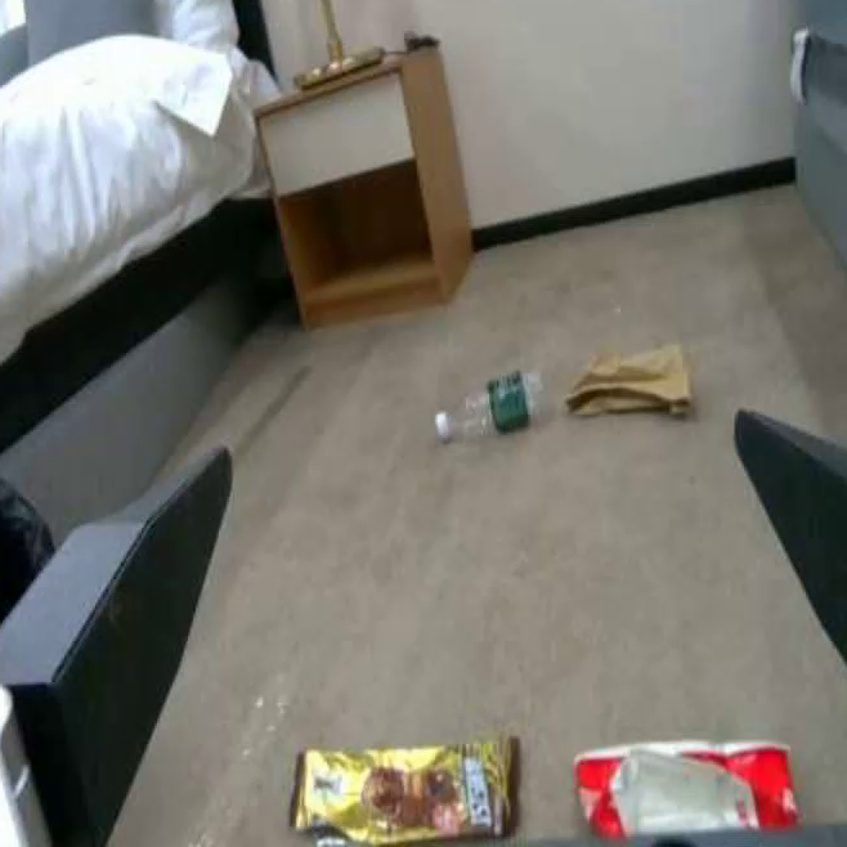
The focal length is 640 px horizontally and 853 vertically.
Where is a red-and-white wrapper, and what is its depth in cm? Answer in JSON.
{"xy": [681, 784], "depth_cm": 45.2}
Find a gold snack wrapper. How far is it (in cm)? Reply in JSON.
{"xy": [407, 793], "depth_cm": 55.4}
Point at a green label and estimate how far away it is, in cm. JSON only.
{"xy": [510, 411], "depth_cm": 98.8}
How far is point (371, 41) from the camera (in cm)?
171.4
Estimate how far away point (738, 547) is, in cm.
68.8
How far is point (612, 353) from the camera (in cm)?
111.3
